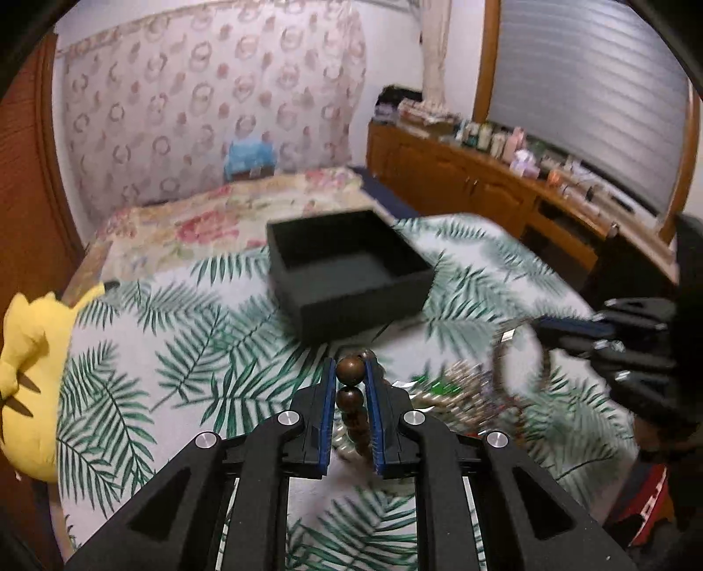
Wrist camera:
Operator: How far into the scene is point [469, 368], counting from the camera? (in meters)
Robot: I'd say 0.226 meters.
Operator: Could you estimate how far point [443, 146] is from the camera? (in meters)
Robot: I'd say 1.374 meters.
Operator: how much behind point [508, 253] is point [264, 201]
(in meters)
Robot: 0.711 meters, approximately.
